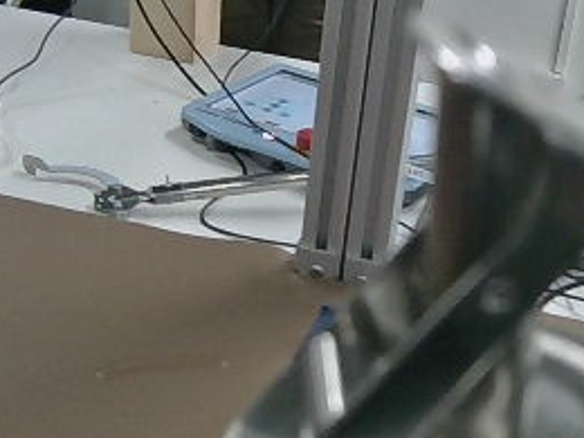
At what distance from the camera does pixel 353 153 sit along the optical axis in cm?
66.8

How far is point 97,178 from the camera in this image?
1061 mm

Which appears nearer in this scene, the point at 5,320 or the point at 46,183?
the point at 5,320

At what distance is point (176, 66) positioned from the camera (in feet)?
4.49

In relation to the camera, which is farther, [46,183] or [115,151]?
[115,151]

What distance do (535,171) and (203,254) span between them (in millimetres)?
541

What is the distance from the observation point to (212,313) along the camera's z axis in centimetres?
68.2

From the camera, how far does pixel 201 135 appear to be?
1.17 metres

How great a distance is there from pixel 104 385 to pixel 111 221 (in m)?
0.19

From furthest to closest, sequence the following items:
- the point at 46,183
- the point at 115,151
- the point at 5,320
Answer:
the point at 115,151
the point at 46,183
the point at 5,320

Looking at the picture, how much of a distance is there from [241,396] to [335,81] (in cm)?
20.1

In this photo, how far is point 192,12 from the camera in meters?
1.37

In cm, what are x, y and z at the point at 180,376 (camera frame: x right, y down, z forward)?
(-6.5, 9.2, 62.2)

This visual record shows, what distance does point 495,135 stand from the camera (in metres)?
0.22

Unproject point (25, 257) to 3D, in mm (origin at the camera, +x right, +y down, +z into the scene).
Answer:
(-182, 26, 727)

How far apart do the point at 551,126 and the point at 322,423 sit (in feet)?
0.32

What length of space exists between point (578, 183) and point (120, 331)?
1.581ft

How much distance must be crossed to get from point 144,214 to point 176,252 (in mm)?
263

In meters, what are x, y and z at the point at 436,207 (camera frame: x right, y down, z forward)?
(0.033, -0.003, 0.238)

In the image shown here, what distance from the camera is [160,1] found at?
53.96 inches

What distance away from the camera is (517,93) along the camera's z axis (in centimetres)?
21.4

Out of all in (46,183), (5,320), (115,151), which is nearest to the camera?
(5,320)
